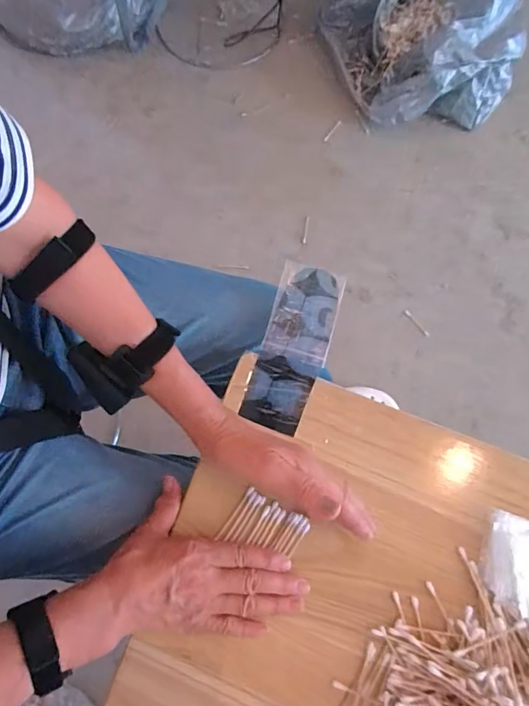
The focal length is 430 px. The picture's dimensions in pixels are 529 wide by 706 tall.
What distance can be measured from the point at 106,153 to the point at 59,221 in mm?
939

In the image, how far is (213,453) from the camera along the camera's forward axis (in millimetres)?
364

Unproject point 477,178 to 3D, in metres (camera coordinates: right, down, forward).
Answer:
(0.491, -0.424, 1.226)

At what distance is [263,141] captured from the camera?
1.14 m

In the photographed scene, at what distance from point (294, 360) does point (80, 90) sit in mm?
1062

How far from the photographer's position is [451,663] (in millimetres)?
407

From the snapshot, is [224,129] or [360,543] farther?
[224,129]

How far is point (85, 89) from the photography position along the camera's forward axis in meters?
1.08

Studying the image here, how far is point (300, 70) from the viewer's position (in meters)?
1.20

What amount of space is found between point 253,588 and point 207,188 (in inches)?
37.12

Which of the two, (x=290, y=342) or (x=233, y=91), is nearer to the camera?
(x=290, y=342)

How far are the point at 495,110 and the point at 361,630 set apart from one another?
4.250ft

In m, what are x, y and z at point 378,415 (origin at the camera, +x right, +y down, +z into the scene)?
(0.103, 0.064, 0.465)

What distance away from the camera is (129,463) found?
44.3 centimetres

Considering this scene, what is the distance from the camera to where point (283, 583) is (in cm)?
39.5

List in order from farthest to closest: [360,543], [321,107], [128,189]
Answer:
[321,107], [128,189], [360,543]

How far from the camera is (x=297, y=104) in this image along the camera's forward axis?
1181 mm

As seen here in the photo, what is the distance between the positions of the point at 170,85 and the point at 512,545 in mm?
1206

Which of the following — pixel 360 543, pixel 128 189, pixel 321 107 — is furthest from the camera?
pixel 321 107

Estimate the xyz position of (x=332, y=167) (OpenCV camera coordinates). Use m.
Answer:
(0.145, -0.462, 1.166)

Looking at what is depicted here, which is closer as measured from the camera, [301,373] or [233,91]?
[301,373]

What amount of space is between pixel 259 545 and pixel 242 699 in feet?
0.42

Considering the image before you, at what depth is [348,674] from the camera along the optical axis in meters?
0.40
